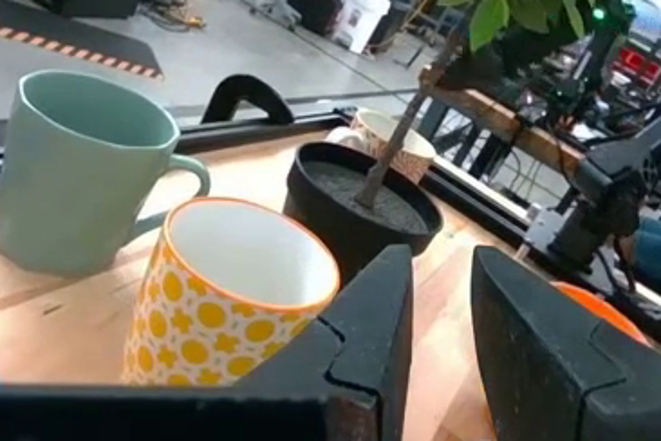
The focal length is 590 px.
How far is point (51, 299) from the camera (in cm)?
32.3
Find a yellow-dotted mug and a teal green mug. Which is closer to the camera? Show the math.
Yellow-dotted mug: at (239, 320), depth ≈ 23.9 cm
Teal green mug: at (47, 223), depth ≈ 32.3 cm
Compare the depths: 23.9 < 32.3
Closer to the camera: yellow-dotted mug
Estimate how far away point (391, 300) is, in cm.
8.0
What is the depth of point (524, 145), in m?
1.725
